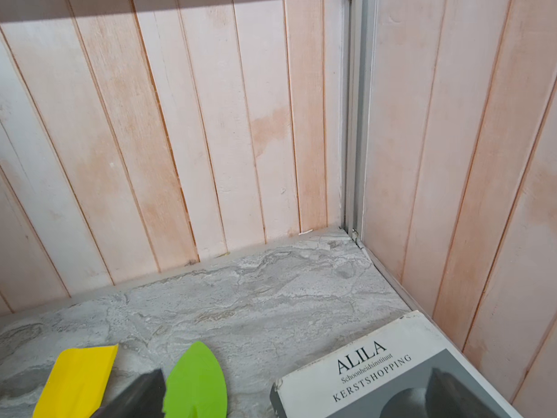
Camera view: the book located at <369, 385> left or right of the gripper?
right
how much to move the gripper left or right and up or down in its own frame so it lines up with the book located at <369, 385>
right by 6.4 centimeters, down by 16.5 centimeters
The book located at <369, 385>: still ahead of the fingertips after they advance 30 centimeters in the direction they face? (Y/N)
N
